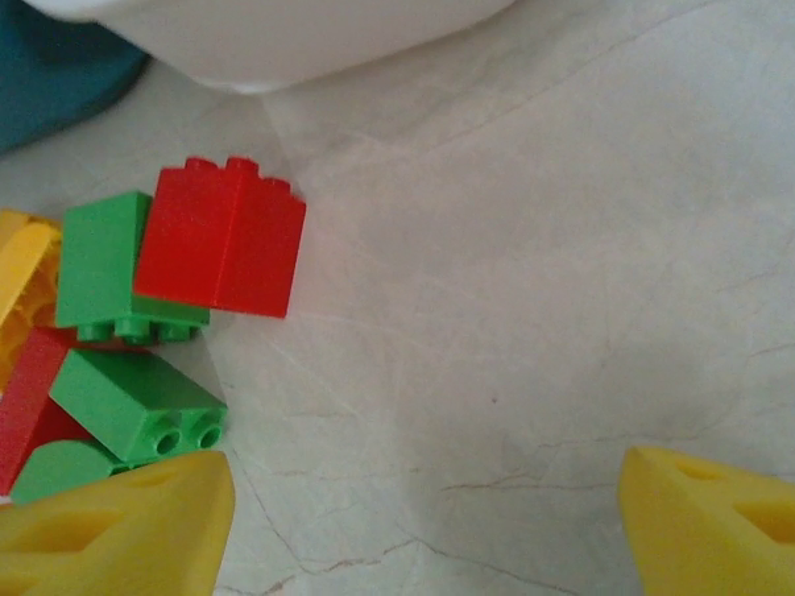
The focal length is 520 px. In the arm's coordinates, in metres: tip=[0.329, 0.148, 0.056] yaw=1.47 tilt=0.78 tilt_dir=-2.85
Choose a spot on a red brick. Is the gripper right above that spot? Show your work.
Red brick: at (222, 238)
Where the gripper would land: (484, 456)
Offset right in the picture ~ -0.061 m
Offset up in the picture ~ 0.056 m
Picture right, in the arm's axes = (cos(yaw), sin(yaw)) = (cos(1.47), sin(1.47)) = (0.101, 0.995)
Picture up, in the arm's axes = (-sin(yaw), cos(yaw)) = (-0.995, 0.101)
Move = offset right * picture right + offset up * picture up = -0.061 * (0.101, 0.995) + 0.056 * (-0.995, 0.101) = (-0.062, -0.055) m
Target = tip + move = (0.329, 0.148) + (-0.062, -0.055) = (0.267, 0.093) m
Length of the move = sqrt((-0.062)**2 + (-0.055)**2) = 0.083 m
Lined up (within 0.02 m)? 0.083 >= 0.02, so no
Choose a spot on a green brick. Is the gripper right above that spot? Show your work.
Green brick: at (106, 260)
Where the gripper would land: (484, 456)
Offset right in the picture ~ -0.105 m
Offset up in the picture ~ 0.055 m
Picture right, in the arm's axes = (cos(yaw), sin(yaw)) = (cos(1.47), sin(1.47)) = (0.101, 0.995)
Picture up, in the arm's axes = (-sin(yaw), cos(yaw)) = (-0.995, 0.101)
Move = offset right * picture right + offset up * picture up = -0.105 * (0.101, 0.995) + 0.055 * (-0.995, 0.101) = (-0.065, -0.099) m
Target = tip + move = (0.329, 0.148) + (-0.065, -0.099) = (0.264, 0.049) m
Length of the move = sqrt((-0.065)**2 + (-0.099)**2) = 0.118 m
Lined up (within 0.02 m)? 0.118 >= 0.02, so no
